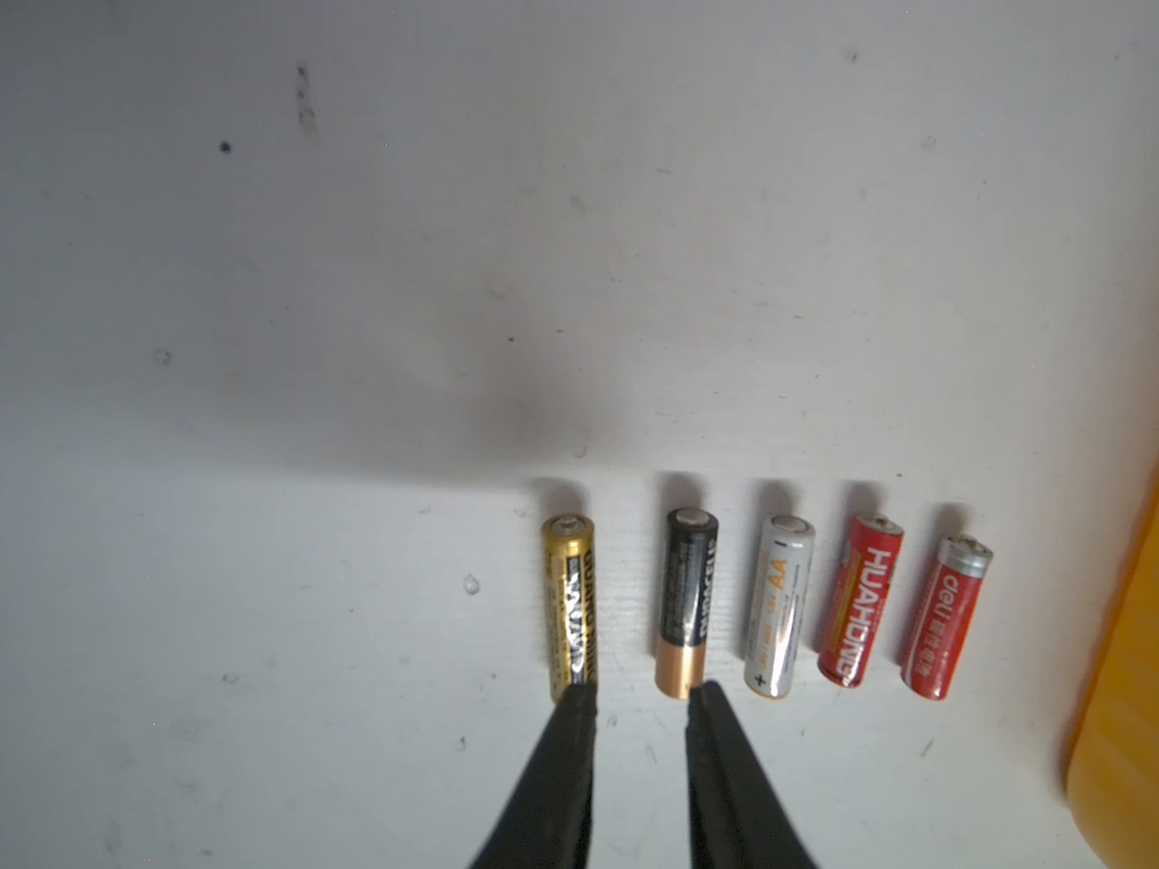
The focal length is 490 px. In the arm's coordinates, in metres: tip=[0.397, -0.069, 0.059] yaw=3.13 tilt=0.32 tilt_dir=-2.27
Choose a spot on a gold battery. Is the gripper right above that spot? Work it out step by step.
Gold battery: pixel (568, 532)
Going straight down, the gripper lands at: (615, 583)
Offset right in the image ~ -0.012 m
Offset up in the image ~ 0.020 m
Image right, in the arm's axes = (cos(yaw), sin(yaw)) = (cos(3.13), sin(3.13)) = (-1.000, 0.012)
Image up, in the arm's axes = (-sin(yaw), cos(yaw)) = (-0.012, -1.000)
Move = offset right * image right + offset up * image up = -0.012 * (-1.000, 0.012) + 0.020 * (-0.012, -1.000) = (0.012, -0.020) m
New position = tip + move = (0.397, -0.069) + (0.012, -0.020) = (0.409, -0.089) m
Length of the move = sqrt(0.012**2 + (-0.020)**2) = 0.023 m
Lined up (within 0.02 m)? 0.023 >= 0.02, so no
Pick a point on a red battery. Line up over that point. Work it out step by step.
Red battery: pixel (872, 535)
Going straight down, the gripper lands at: (615, 583)
Offset right in the image ~ 0.071 m
Offset up in the image ~ 0.013 m
Image right, in the arm's axes = (cos(yaw), sin(yaw)) = (cos(3.13), sin(3.13)) = (-1.000, 0.012)
Image up, in the arm's axes = (-sin(yaw), cos(yaw)) = (-0.012, -1.000)
Move = offset right * image right + offset up * image up = 0.071 * (-1.000, 0.012) + 0.013 * (-0.012, -1.000) = (-0.071, -0.012) m
New position = tip + move = (0.397, -0.069) + (-0.071, -0.012) = (0.326, -0.081) m
Length of the move = sqrt((-0.071)**2 + (-0.012)**2) = 0.072 m
Already lined up (within 0.02 m)? 0.072 >= 0.02, so no
